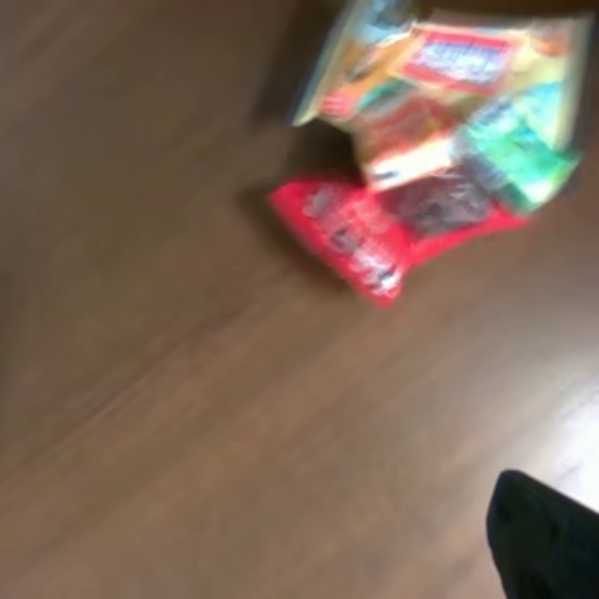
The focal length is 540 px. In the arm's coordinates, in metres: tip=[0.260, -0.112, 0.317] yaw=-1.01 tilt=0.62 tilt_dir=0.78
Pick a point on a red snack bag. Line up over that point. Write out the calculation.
Red snack bag: at (338, 218)
Spot straight below the gripper: (295, 416)
Offset right in the image ≈ 0.035 m
Offset up in the image ≈ 0.142 m
Image right, in the arm's axes = (cos(yaw), sin(yaw)) = (cos(-1.01), sin(-1.01)) = (0.532, -0.847)
Image up, in the arm's axes = (-sin(yaw), cos(yaw)) = (0.847, 0.532)
Move = offset right · image right + offset up · image up = 0.035 · (0.532, -0.847) + 0.142 · (0.847, 0.532) = (0.139, 0.046) m
New position = tip + move = (0.260, -0.112) + (0.139, 0.046) = (0.399, -0.066) m
Length of the move = √(0.139² + 0.046²) = 0.146 m
Lined up before the move (within 0.02 m)? 0.146 ≥ 0.02, so no
